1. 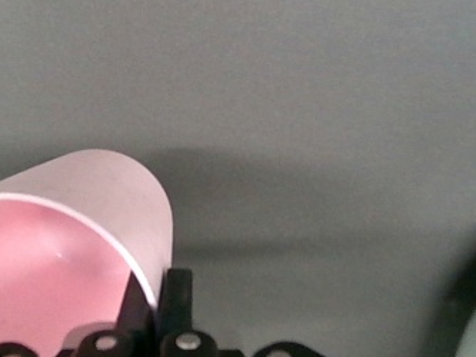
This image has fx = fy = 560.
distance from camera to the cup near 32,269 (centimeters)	20.2
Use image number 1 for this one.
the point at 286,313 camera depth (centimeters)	27.9
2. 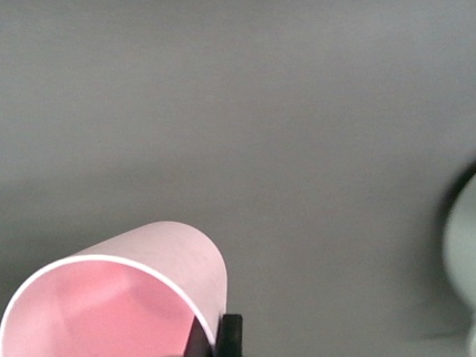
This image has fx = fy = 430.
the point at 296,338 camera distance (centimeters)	57.4
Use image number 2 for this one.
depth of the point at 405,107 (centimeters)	48.2
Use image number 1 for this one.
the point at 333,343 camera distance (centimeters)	28.5
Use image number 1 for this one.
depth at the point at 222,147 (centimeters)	25.3
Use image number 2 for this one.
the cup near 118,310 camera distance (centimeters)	20.1
